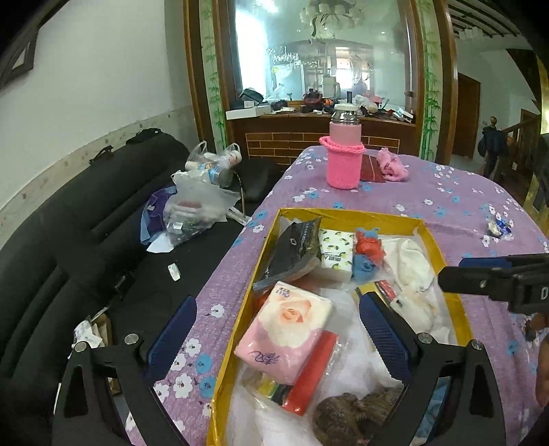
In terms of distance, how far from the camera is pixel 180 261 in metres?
0.77

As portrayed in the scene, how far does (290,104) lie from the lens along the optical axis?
1.20 metres

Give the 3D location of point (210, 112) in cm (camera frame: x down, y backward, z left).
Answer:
(-90.3, -132.1, 50.0)

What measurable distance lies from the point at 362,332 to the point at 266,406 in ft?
0.39

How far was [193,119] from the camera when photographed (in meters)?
1.47

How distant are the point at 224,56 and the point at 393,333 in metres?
1.54

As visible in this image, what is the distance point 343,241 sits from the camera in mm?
266

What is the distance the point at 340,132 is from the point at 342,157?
52mm

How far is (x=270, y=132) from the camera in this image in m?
1.19

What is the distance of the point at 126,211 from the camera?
79.1cm

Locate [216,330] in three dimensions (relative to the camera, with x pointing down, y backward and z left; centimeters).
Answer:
(10.1, -20.0, 6.5)

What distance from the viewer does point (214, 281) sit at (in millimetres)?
260

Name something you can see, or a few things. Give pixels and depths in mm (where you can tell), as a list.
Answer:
- black sofa [85,223]
- pink knitted-sleeve bottle [344,151]: 385 mm
- pink rose tissue pack [286,331]: 151 mm
- lemon-print tissue pack [335,256]: 247 mm
- yellow box [347,215]: 307 mm
- white cloth [411,260]: 223 mm

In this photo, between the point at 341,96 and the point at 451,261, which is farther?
the point at 341,96

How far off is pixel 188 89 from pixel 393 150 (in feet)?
5.19

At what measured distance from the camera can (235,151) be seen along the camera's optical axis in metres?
1.07

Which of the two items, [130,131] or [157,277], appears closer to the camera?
[157,277]

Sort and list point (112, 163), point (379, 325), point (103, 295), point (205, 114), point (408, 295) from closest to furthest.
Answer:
point (379, 325), point (408, 295), point (103, 295), point (112, 163), point (205, 114)
